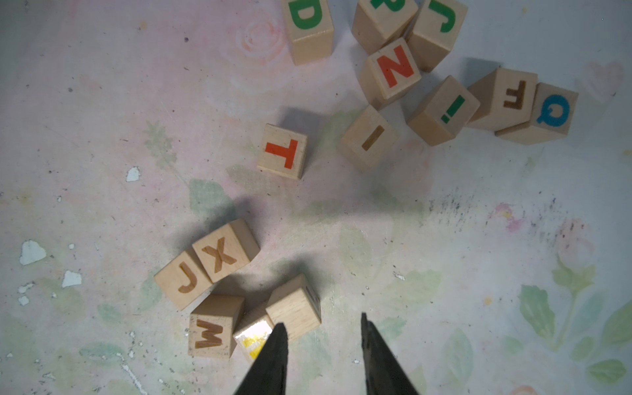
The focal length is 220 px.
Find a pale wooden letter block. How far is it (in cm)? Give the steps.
Location: (214, 318)
Edges: (189, 324), (234, 328)
Size in pixels = √((234 − 189)² + (328 − 324)²) = 45 px
Real size ≈ 3.2 cm
Distance from the camera = focal length × real size ÷ size in pixels = 220 × 3.2 ÷ 45 = 15.6 cm
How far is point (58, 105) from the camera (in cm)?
17.1
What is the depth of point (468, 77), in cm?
18.1
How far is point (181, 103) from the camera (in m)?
0.174
